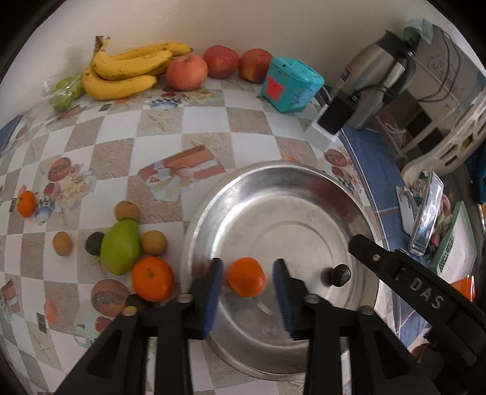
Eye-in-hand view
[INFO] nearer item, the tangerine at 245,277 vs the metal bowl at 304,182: the tangerine
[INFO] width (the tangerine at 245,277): 3.6 centimeters
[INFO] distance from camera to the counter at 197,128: 23.3 centimeters
